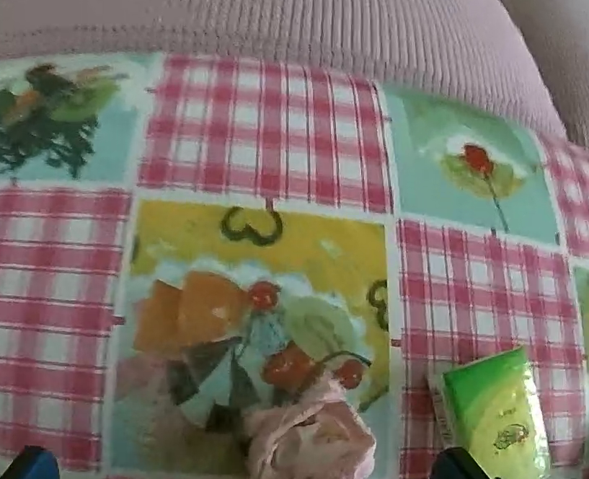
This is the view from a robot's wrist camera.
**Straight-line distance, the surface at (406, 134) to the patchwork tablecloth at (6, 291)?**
213 millimetres

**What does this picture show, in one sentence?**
It shows a close view of a colourful patterned cloth with a couple of small items lying on it.

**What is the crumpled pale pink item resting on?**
It is resting on the patterned tablecloth.

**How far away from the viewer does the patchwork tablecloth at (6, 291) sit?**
156 millimetres

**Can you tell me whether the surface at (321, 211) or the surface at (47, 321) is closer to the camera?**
the surface at (47, 321)

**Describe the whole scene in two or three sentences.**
A tablecloth with a patchwork of pink-and-white checks and printed fruit and flower panels fills most of the view. A crumpled pale pink item and a small green packet rest on it near the bottom. Ribbed, pinkish-grey material runs along the top, and dark tips show at the bottom edge.

